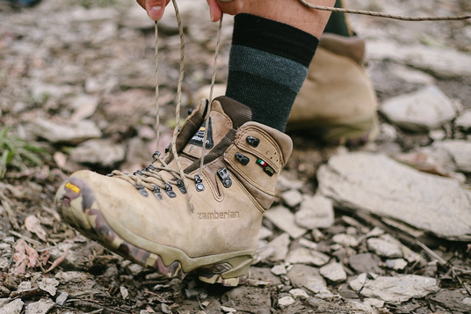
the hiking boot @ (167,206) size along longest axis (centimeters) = 31.0
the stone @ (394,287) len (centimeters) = 13.7
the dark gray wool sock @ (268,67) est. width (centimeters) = 11.7
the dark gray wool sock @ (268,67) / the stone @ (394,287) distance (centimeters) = 38.7
